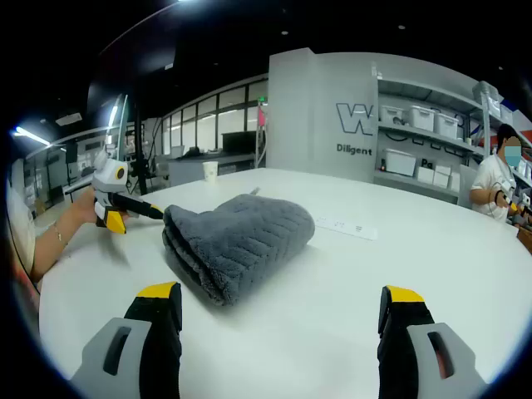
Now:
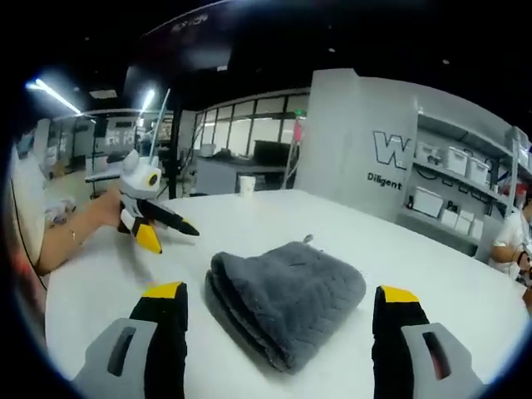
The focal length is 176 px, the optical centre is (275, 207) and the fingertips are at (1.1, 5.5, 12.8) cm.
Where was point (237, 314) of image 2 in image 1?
[180, 250]
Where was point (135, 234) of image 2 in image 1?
[106, 222]
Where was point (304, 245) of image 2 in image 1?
[251, 196]
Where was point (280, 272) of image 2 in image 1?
[223, 216]
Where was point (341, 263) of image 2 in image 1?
[282, 201]
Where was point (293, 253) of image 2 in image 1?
[239, 202]
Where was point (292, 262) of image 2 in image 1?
[236, 209]
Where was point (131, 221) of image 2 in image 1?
[103, 211]
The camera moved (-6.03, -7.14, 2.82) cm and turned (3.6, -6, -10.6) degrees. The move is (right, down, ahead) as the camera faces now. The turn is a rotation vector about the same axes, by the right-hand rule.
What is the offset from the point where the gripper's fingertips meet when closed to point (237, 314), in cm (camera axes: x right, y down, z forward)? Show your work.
In image 1: (180, 250)
Lens distortion: too large to triangulate
Estimated depth ≈ 16.5 cm
Right of the camera ≈ -4.2 cm
Down from the camera ≈ 11.9 cm
From the fingertips = (right, down, depth) - fingertips = (-4.2, 11.9, 16.5) - (1.1, 5.5, 12.8) = (-5.3, 6.4, 3.7) cm
Would closing now pinch that exact spot? no
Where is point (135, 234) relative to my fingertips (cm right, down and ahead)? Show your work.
In image 1: (106, 222)
Lens distortion: too large to triangulate
Estimated depth ≈ 21.0 cm
Right of the camera ≈ -22.1 cm
Down from the camera ≈ 4.4 cm
From the fingertips = (right, down, depth) - fingertips = (-22.1, 4.4, 21.0) - (1.1, 5.5, 12.8) = (-23.2, -1.1, 8.2) cm
Would closing now pinch that exact spot? no
